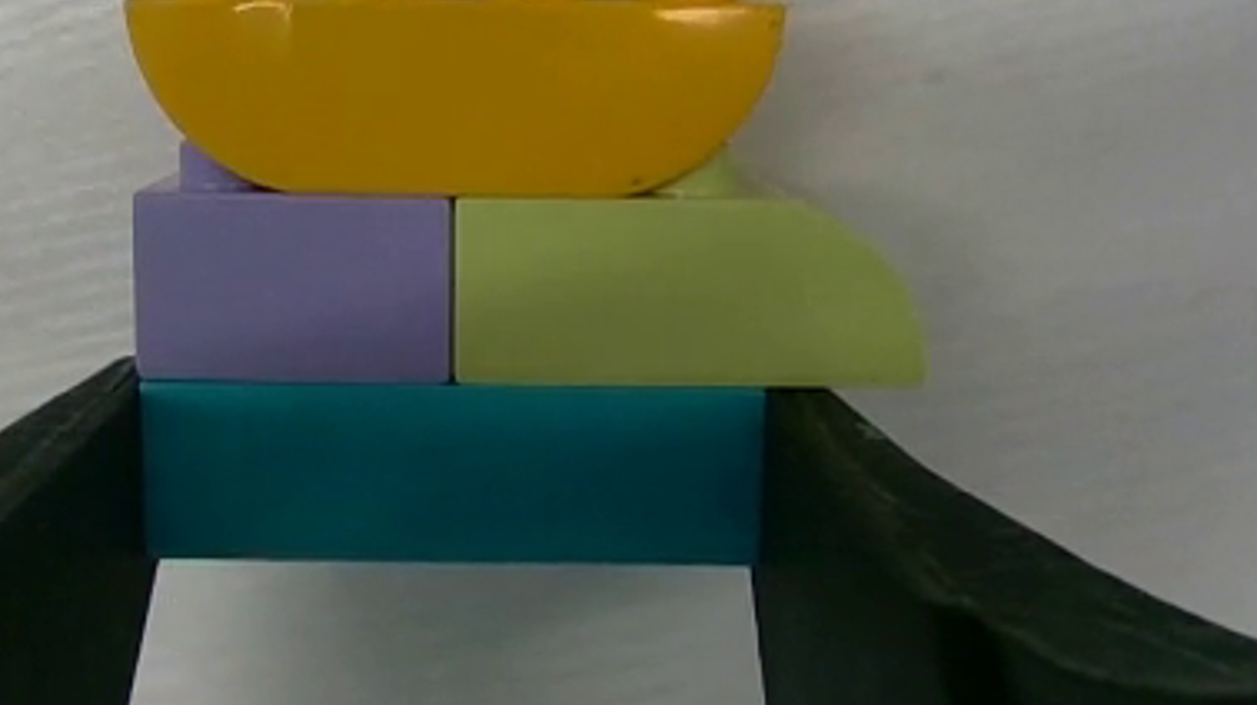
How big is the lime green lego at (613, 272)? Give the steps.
Actual size ≈ 4.3 cm
Edge pixels: (457, 272), (896, 272)
Apparent size = 896 − 457 = 439 px
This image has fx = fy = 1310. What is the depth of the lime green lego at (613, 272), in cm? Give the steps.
Distance = focal length × actual size / apparent size = 1310 × 4.3 / 439 = 12.8 cm
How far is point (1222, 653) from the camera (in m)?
0.070
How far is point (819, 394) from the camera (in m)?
0.132
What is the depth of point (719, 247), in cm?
12.7
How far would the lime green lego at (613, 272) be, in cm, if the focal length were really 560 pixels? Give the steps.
Distance = focal length × actual size / apparent size = 560 × 4.3 / 439 = 5.5 cm
